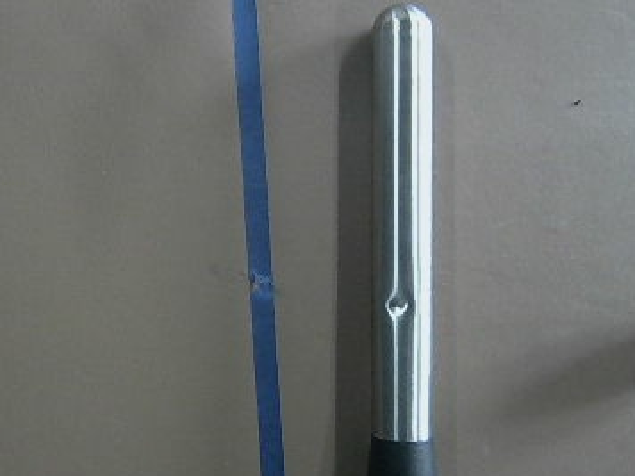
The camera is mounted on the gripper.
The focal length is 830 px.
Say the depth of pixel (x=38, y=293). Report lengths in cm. 33.6
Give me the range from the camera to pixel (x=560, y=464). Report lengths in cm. 36.6
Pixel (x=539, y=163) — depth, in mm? 360
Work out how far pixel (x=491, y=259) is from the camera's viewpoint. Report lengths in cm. 35.9
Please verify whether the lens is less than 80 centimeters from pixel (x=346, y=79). yes
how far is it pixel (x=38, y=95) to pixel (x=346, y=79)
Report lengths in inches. 5.0
